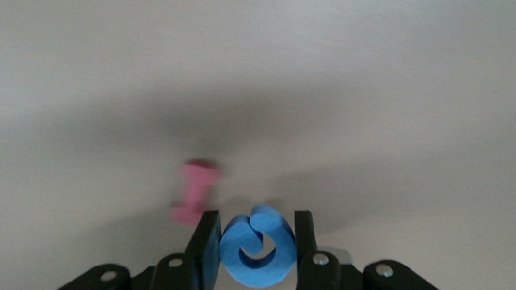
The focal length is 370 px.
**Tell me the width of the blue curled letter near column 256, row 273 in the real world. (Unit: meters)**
The blue curled letter near column 256, row 273: about 0.029 m.

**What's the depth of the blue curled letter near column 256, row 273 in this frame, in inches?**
5.6 in from the camera.

